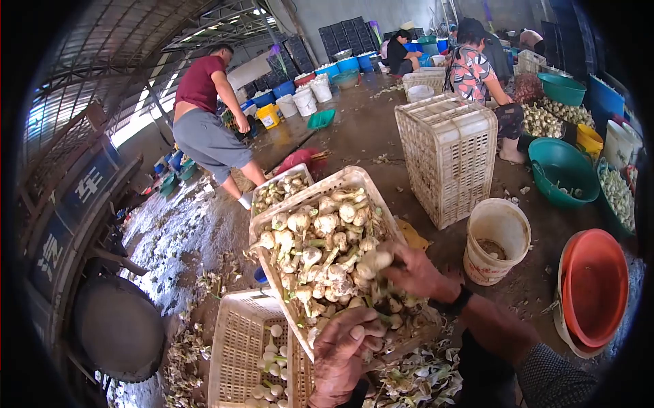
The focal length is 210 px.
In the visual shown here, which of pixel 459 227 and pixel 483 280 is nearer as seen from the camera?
pixel 483 280

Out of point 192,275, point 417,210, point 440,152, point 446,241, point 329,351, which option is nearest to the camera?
point 329,351

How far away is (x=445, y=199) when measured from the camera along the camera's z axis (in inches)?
30.46

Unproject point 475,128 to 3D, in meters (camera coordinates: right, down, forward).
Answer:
(0.497, -0.288, 0.567)

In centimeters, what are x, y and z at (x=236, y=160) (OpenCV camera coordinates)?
(-68.8, -36.1, 133.9)

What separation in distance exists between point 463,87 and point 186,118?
169.2cm

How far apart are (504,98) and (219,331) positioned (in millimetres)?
1838

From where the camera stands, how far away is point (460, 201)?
0.805m

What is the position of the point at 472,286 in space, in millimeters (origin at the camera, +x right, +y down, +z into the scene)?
(580, 315, 686)

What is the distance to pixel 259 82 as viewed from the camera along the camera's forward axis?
6543 mm

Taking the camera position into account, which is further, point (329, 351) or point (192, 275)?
point (192, 275)

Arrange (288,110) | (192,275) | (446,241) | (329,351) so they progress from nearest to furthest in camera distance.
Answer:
1. (329,351)
2. (446,241)
3. (192,275)
4. (288,110)

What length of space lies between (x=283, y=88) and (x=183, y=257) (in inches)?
232.45

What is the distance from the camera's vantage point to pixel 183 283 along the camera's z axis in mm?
1385

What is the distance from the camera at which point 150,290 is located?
5.064 ft

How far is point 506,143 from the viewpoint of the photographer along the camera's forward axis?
3.056 ft

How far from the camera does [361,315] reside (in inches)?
10.62

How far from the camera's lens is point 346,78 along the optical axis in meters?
3.852

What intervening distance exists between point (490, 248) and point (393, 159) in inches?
37.91

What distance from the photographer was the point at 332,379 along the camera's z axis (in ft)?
0.650

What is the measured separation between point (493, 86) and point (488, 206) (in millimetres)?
718

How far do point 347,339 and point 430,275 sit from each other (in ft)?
0.580

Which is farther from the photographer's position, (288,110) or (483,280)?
(288,110)
